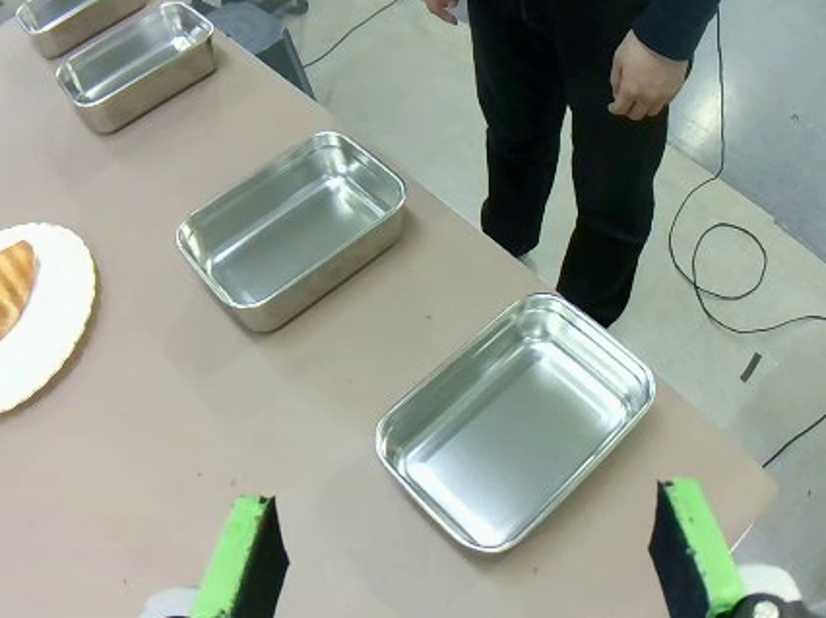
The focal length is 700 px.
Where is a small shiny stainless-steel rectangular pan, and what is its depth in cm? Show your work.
Pixel: (295, 231)
Opposite edges: (212, 287), (384, 164)
Size in pixels = sqrt((384 - 212)**2 + (287 - 164)**2) = 211 px
True size ~ 19.0 cm
Depth = focal length * true size / size in pixels = 700 * 19.0 / 211 = 63.0 cm
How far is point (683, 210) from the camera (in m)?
1.75
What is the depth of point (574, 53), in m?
0.91
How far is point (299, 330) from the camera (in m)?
0.59
